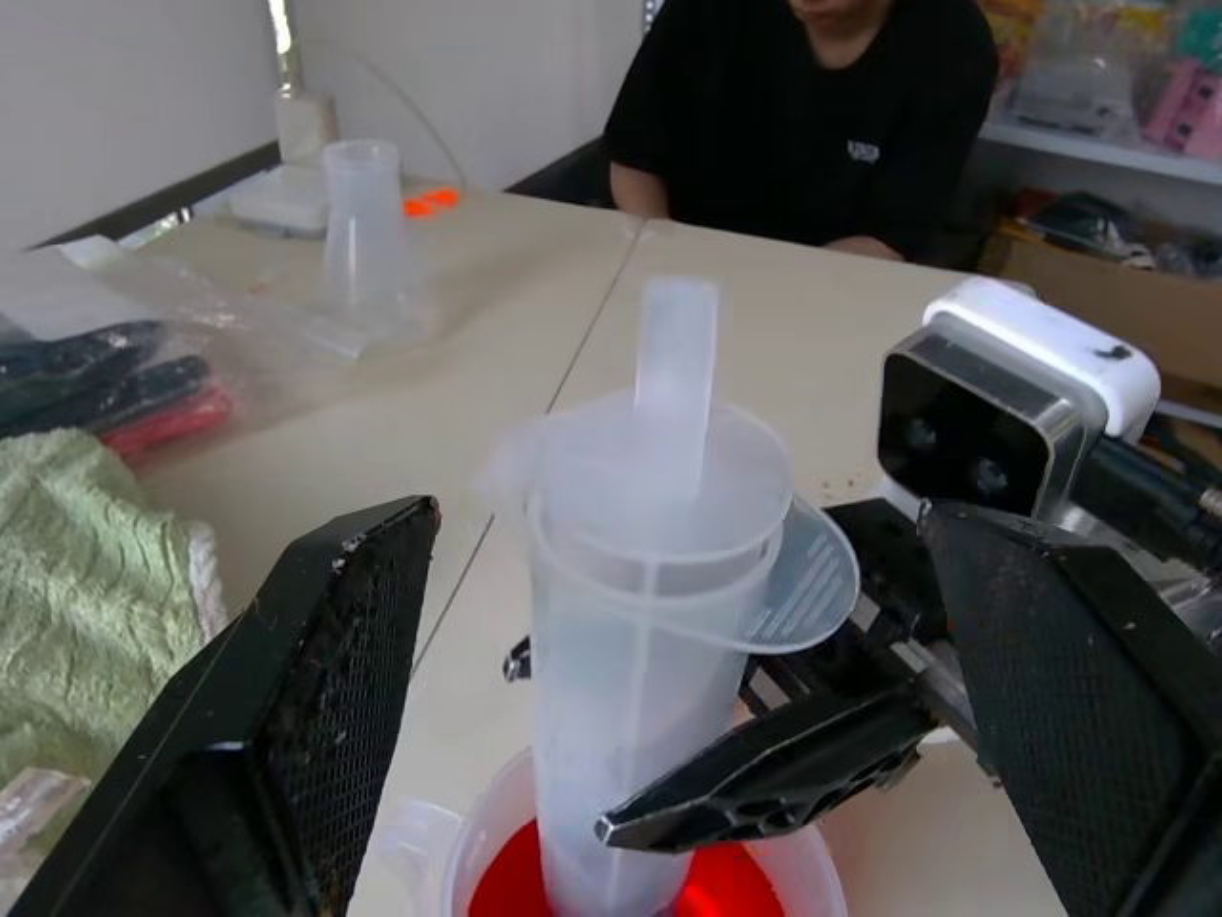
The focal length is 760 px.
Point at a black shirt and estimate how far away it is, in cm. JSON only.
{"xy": [766, 142], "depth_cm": 98.4}
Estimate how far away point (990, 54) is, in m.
0.913
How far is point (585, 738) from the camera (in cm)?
13.4
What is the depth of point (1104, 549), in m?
0.077
